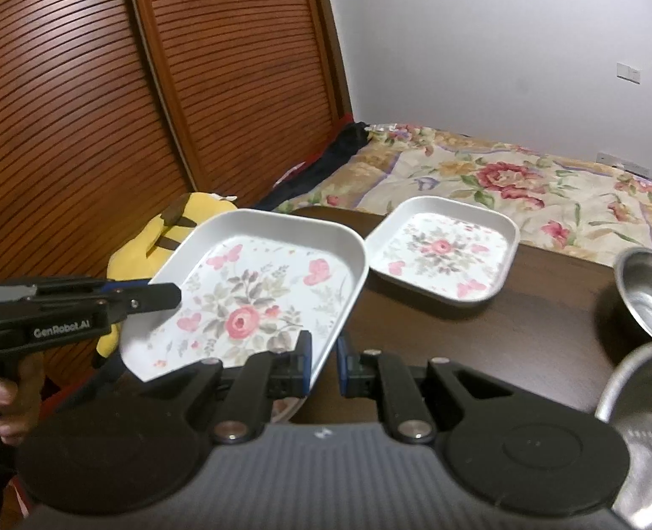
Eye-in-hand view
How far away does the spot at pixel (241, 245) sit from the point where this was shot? Maybe 22.5cm.
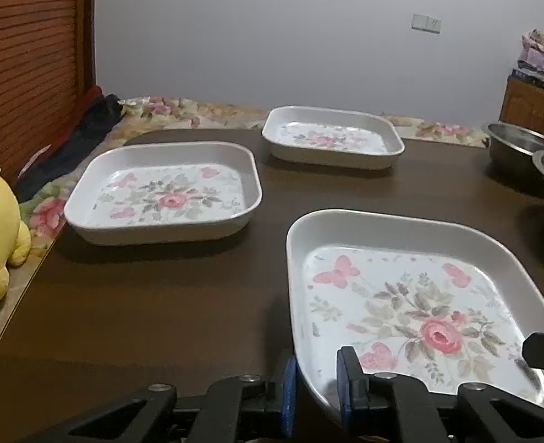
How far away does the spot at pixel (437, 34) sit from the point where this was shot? Maybe 204.7cm.
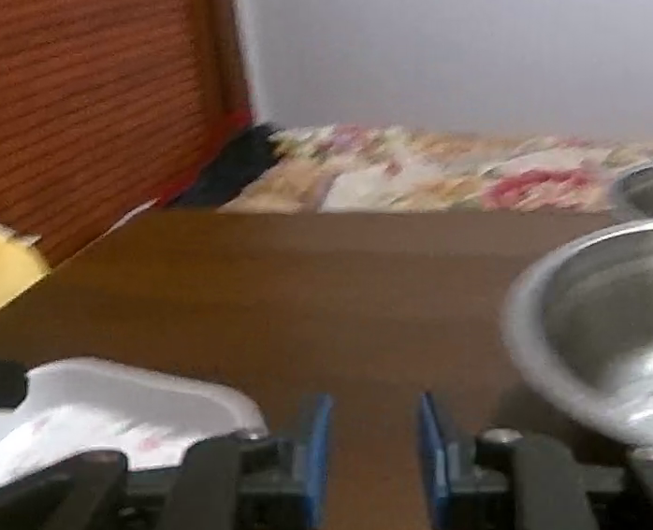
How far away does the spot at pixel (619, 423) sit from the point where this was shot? Maybe 19.5cm.
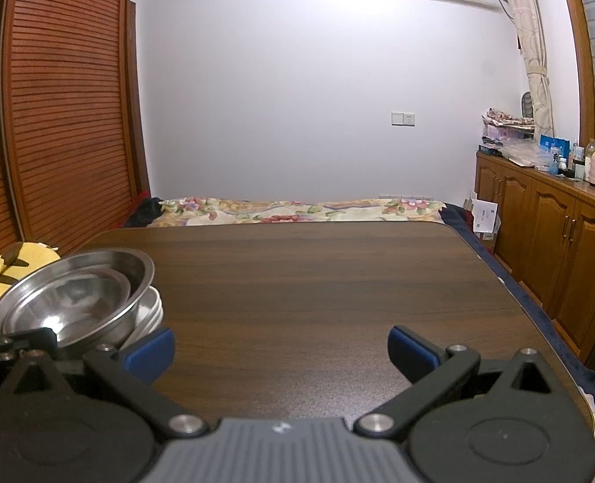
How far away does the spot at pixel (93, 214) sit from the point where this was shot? Maybe 114.9cm.
